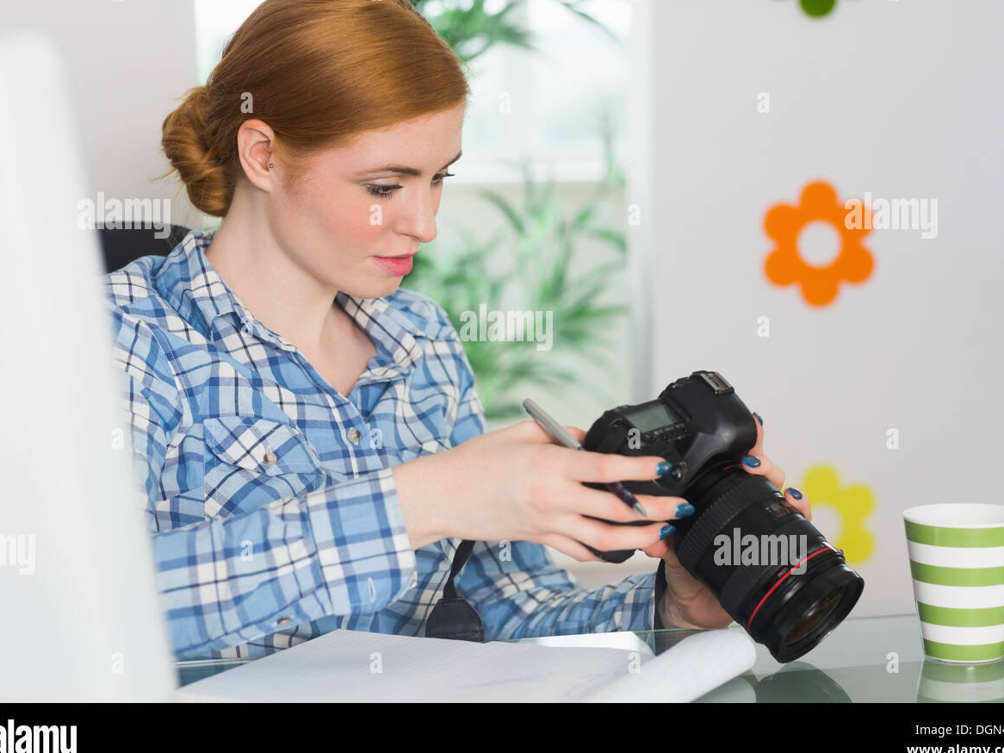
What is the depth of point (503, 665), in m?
0.747
